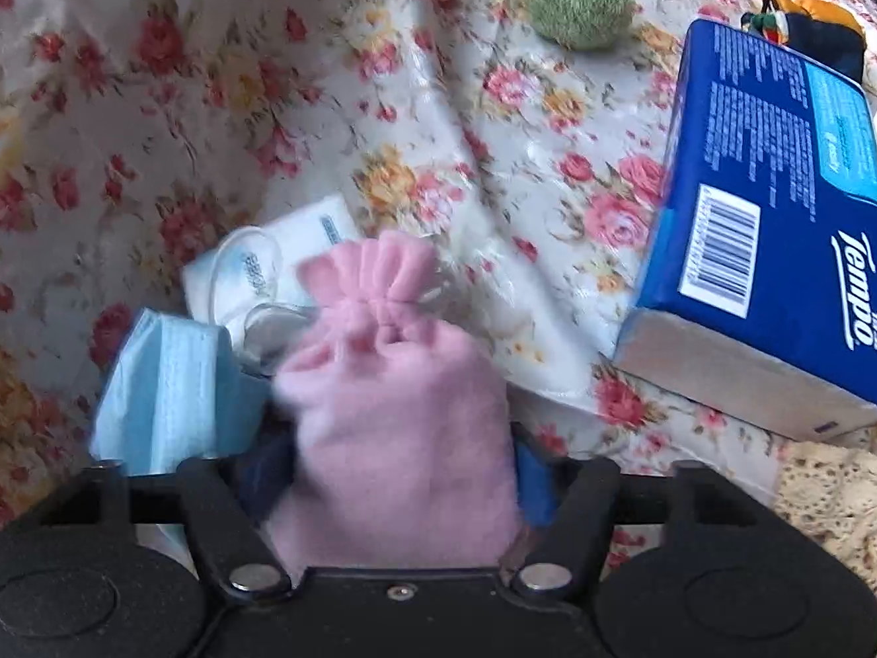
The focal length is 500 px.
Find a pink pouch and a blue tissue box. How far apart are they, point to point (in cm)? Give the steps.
Pink pouch: at (406, 465), depth ≈ 11.2 cm
Blue tissue box: at (762, 313), depth ≈ 10.2 cm
Gap in the image plane ≈ 9.9 cm
Depth gap = 11.2 - 10.2 = 1.0 cm
Total distance = sqrt(gap in the image plane^2 + depth gap^2) = sqrt(9.9^2 + 1.0^2) = 10.0 cm
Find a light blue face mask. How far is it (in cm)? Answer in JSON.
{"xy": [179, 397], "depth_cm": 11.8}
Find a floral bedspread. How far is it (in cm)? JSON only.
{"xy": [117, 75], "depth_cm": 13.5}
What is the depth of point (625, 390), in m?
0.152
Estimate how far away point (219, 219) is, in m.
0.191
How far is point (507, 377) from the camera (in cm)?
16.0
